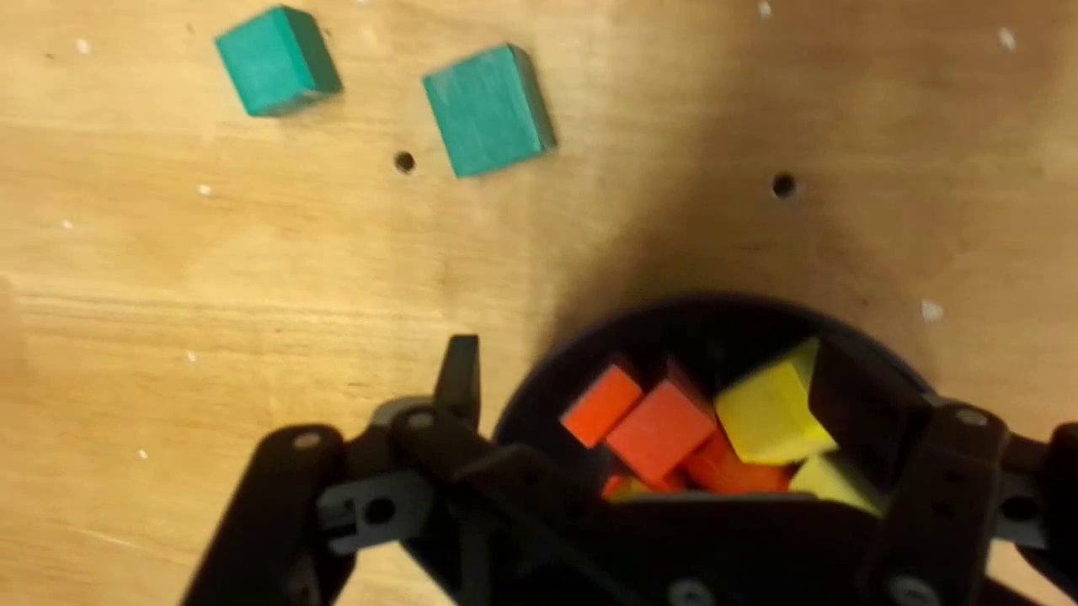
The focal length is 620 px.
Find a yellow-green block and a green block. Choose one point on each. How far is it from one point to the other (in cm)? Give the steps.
Yellow-green block: at (829, 478), depth ≈ 23.9 cm
Green block: at (484, 98), depth ≈ 23.1 cm
Difference in the image plane ≈ 19.6 cm
Depth difference = 23.9 − 23.1 = 0.8 cm
Distance = √(difference in the image plane² + depth difference²) = √(19.6² + 0.8²) = 19.6 cm
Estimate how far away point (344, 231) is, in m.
0.287
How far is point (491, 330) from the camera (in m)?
0.287
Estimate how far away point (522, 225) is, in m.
0.270
